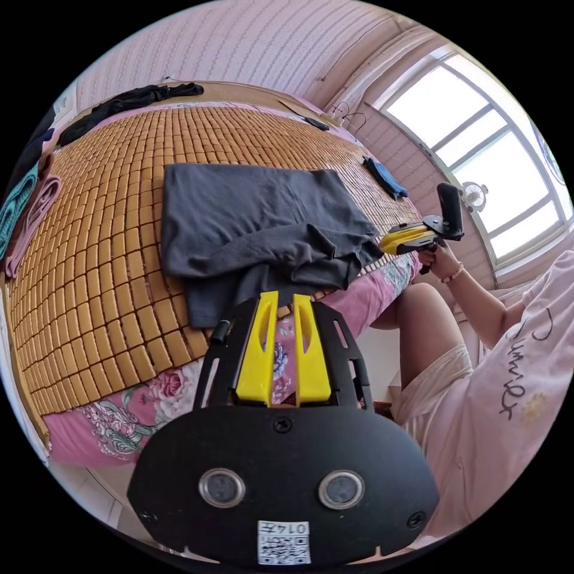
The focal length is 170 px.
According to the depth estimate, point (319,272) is 0.276 metres from the camera.
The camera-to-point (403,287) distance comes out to 0.464 metres.
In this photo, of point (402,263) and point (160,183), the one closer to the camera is point (160,183).
